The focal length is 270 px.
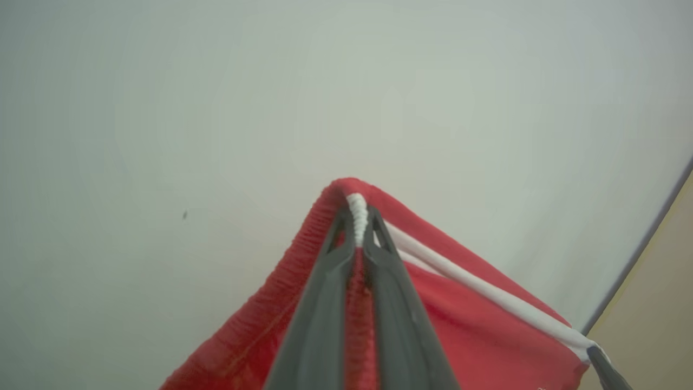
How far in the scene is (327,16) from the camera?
32.0 cm

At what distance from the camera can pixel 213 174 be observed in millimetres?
303

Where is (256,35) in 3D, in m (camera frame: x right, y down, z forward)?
(-0.106, -0.201, 0.302)

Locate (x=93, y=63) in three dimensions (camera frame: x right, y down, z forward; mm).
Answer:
(-225, -127, 218)

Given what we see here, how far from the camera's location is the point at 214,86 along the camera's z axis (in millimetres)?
301

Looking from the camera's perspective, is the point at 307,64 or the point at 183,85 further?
the point at 307,64

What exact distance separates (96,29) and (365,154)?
31.5cm

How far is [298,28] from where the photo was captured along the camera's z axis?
1.027 feet

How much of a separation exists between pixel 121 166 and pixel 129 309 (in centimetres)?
16.9

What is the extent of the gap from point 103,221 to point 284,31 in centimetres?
29.1

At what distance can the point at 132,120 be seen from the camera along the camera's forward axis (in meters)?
0.244

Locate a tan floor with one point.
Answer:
[660,304]

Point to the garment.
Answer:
(476, 325)

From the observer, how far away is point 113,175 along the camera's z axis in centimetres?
25.1

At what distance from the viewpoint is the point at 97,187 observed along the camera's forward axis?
0.813ft

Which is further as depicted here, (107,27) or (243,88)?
(243,88)

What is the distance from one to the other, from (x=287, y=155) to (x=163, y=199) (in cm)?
15.6

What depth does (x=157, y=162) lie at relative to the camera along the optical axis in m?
0.264
